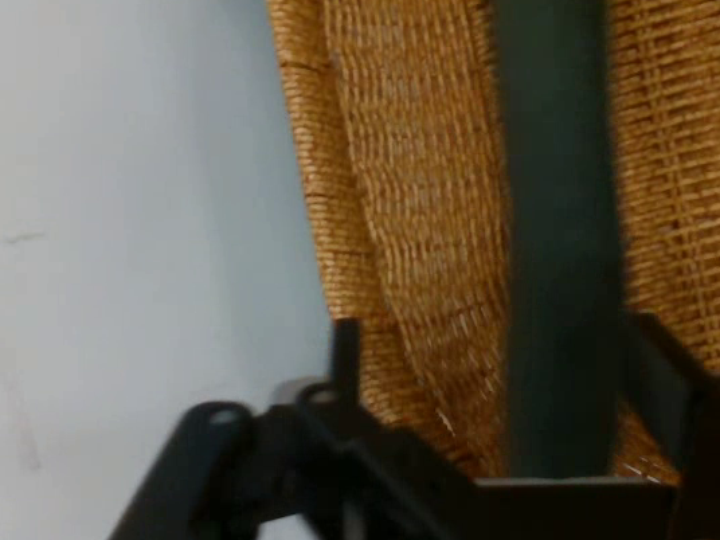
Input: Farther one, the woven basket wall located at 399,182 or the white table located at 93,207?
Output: the white table
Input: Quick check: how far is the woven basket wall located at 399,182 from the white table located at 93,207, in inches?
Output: 7 inches
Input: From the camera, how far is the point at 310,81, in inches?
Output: 11 inches
